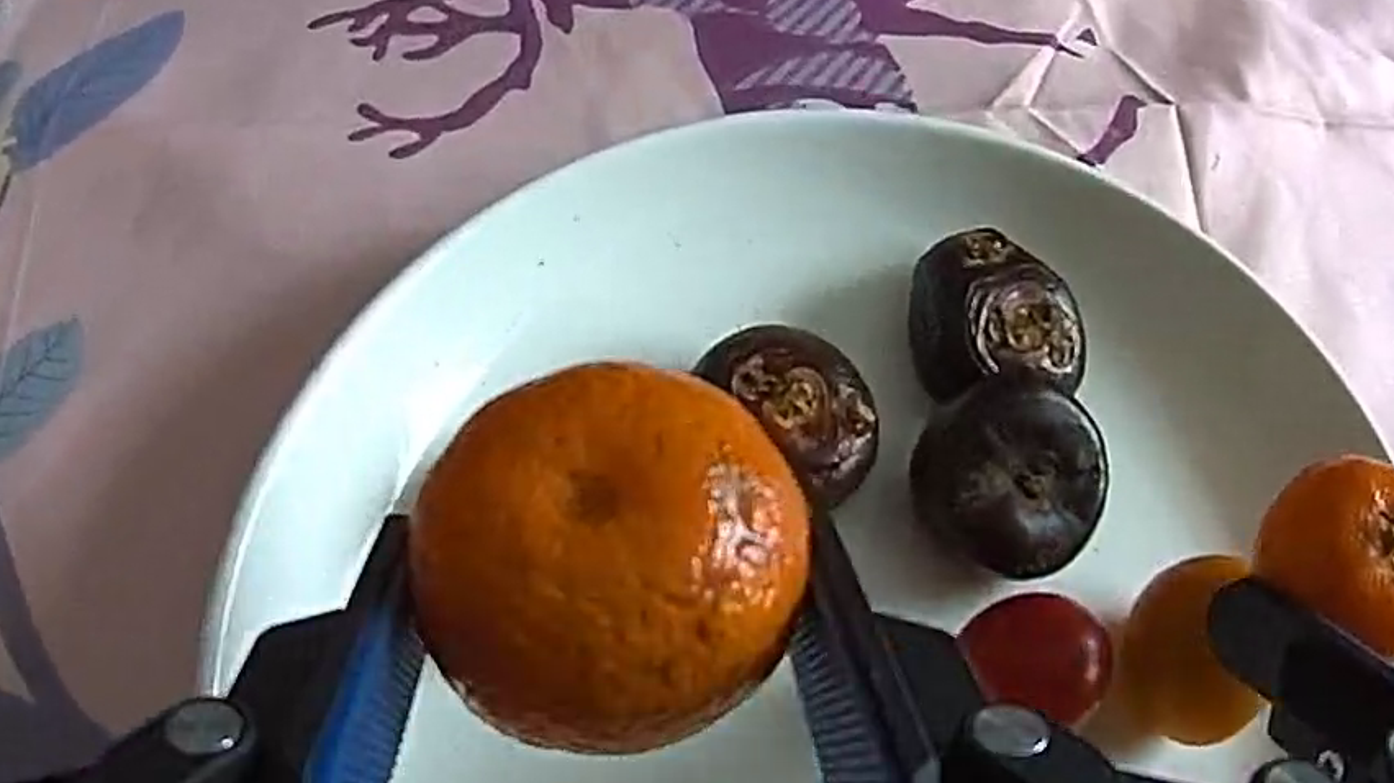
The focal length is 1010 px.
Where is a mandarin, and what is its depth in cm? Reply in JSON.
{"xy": [606, 531], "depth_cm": 9.7}
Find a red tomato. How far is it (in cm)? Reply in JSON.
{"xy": [1034, 649], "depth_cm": 16.0}
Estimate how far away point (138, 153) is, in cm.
24.8
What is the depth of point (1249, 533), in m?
0.193
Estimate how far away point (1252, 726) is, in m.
0.171
